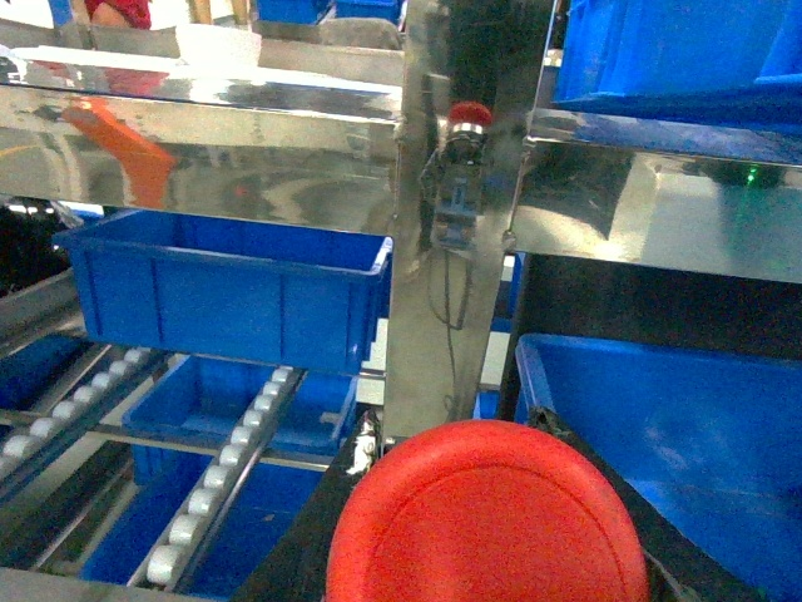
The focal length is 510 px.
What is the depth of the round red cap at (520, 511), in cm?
6.3
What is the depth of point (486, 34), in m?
0.130
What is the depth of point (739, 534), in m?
0.516
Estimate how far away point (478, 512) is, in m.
0.063
